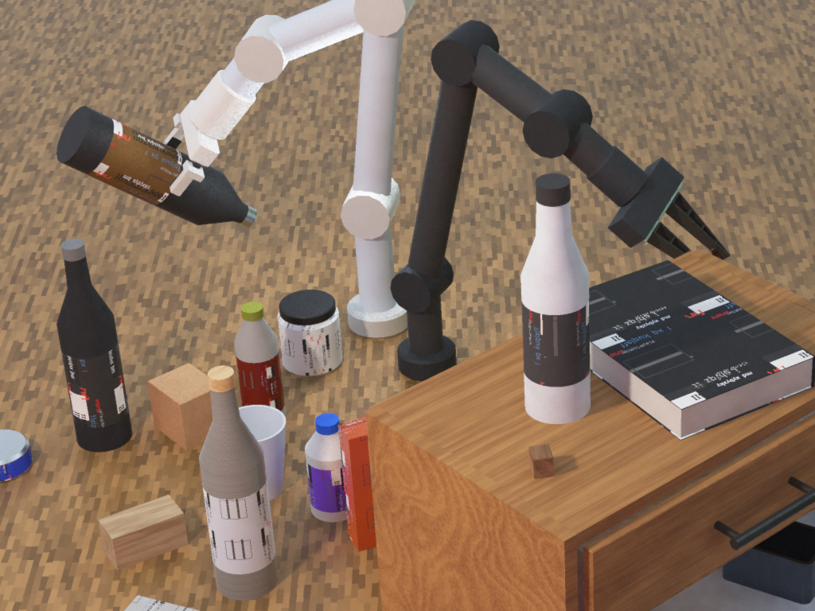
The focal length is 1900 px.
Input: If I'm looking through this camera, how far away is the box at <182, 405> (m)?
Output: 2.54
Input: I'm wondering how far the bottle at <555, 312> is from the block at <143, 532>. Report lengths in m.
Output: 0.87
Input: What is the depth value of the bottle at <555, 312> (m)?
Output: 1.66
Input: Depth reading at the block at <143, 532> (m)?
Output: 2.35
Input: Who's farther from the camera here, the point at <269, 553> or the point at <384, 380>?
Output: point at <384, 380>
